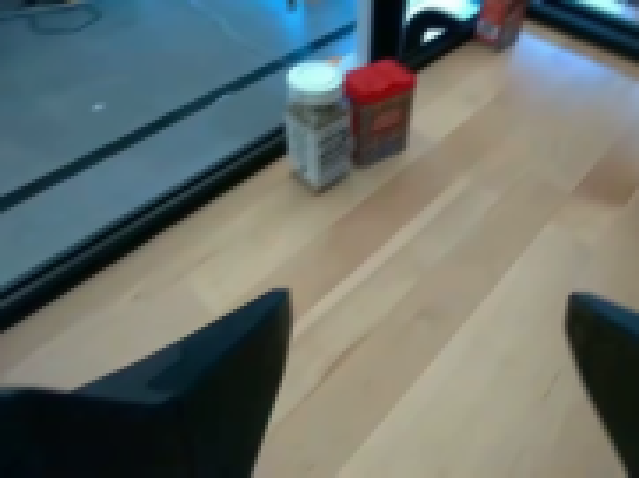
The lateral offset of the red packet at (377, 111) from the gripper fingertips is 0.011 metres left.
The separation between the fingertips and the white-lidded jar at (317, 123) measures 0.278 metres.
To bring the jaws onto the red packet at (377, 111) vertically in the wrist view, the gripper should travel 0.024 metres up.
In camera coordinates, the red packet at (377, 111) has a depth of 0.401 metres.
